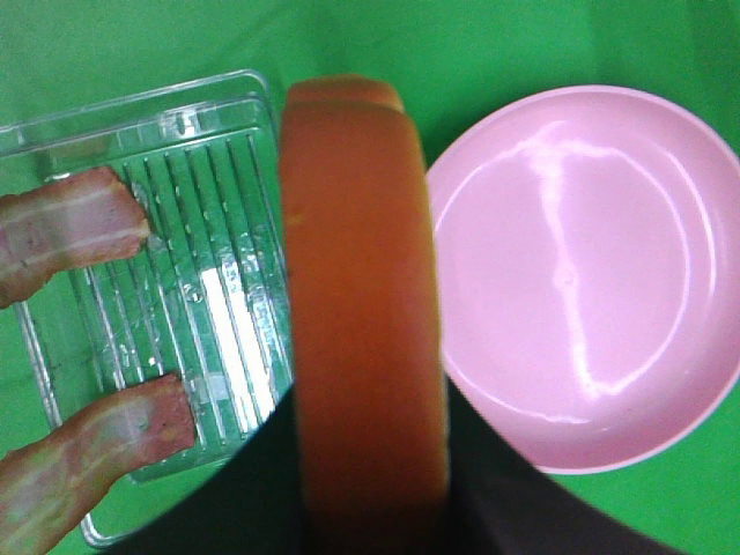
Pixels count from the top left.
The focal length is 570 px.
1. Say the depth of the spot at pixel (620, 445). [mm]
Roughly 323 mm.
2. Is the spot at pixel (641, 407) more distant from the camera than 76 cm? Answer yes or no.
no
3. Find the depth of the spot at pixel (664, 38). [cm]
33.0 cm or so.
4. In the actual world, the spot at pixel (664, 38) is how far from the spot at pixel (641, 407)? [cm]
Somewhere around 21.3 cm.
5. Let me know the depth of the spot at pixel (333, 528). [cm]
6.8 cm, roughly.
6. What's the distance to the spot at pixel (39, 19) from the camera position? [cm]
It's 29.5 cm away.
